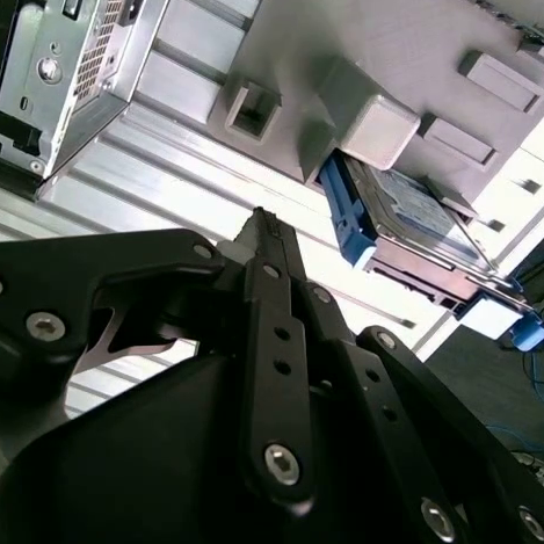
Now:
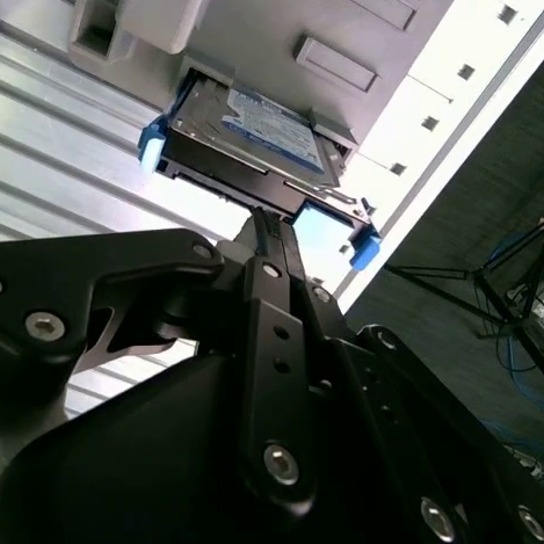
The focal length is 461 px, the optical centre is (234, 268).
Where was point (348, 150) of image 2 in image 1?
[469, 218]
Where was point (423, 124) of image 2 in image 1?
[523, 186]
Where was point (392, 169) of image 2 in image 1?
[491, 225]
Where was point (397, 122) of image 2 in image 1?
[502, 186]
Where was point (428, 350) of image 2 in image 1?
[453, 361]
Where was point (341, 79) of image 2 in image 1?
[460, 152]
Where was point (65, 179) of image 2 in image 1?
hidden
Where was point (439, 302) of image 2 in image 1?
hidden
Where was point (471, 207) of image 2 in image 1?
hidden
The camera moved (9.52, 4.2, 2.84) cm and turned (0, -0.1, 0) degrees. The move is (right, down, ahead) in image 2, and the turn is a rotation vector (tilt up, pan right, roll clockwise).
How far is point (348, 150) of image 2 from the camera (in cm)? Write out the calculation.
In image 1: (469, 218)
Lens distortion: small
With the camera's turn undone = (469, 218) rotated by (0, 0.1, 0) degrees = (470, 218)
Disparity in x = 470 - 348 = 122 px
Pixels from centre = 470 - 234 = 236 px
Depth = (focal length · move right - pixels from centre · move ahead) / disparity = (461 · 9.52 - 236 · 2.84) / 122 = (4388.72 - 670.24) / 122 = 3718.48 / 122 = 30.5 cm
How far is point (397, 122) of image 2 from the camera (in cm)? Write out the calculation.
In image 1: (502, 186)
Lens distortion: small
With the camera's turn undone = (502, 186) rotated by (0, 0.1, 0) degrees = (503, 186)
Disparity in x = 503 - 397 = 106 px
Pixels from centre = 503 - 234 = 269 px
Depth = (focal length · move right - pixels from centre · move ahead) / disparity = (461 · 9.52 - 269 · 2.84) / 106 = (4388.72 - 763.96) / 106 = 3624.76 / 106 = 34.2 cm
